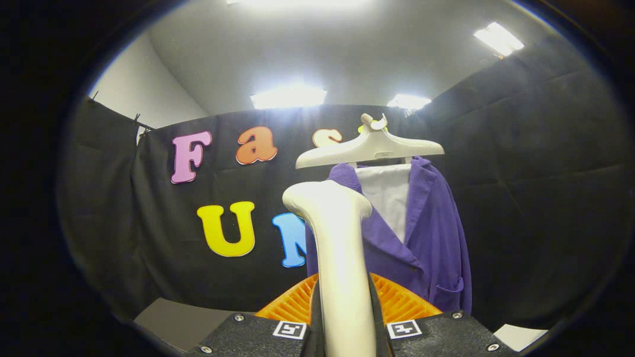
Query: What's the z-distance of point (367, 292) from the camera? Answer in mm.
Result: Looks like 93 millimeters.
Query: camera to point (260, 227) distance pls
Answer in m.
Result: Approximately 0.896 meters.
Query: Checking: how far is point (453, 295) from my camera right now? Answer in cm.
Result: I'd say 29.3 centimeters.
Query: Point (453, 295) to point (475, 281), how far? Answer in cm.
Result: About 57.5 centimeters.
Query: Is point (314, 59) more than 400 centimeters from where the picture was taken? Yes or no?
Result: No.
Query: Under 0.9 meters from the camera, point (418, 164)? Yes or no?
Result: Yes.
